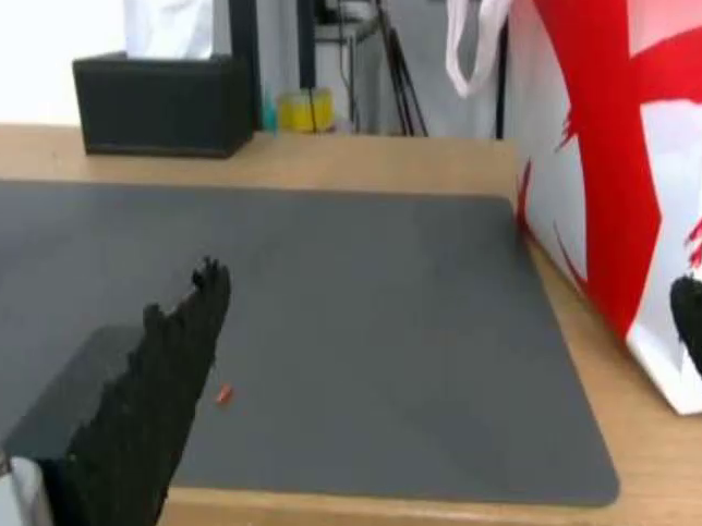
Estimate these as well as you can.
**Question:** Depth reading at the point at (522, 274)? Reply in plain English.
**Answer:** Its depth is about 42.0 cm.

**Question:** Along the viewing direction, how far away is the point at (423, 66)? Reply in plain English.
**Answer:** Looks like 297.4 cm.

**Question:** What's the distance to the point at (93, 84) from the camera position? Reply in plain English.
**Answer:** Maybe 73.2 cm.

**Question:** What's the distance to the point at (486, 125) from the camera position? Reply in plain English.
**Answer:** About 297.1 cm.

**Question:** Estimate the real-world distance between the point at (93, 84) and the point at (668, 213). Reply in plain English.
**Answer:** Estimated: 70.6 cm.

**Question:** whats closer to the camera the point at (89, 307) or the point at (668, 213)
Reply in plain English.
**Answer:** That would be the point at (668, 213).

**Question:** Judge whether the point at (157, 463) lies more than 12 cm away from the camera. Reply YES or NO.
**Answer:** NO

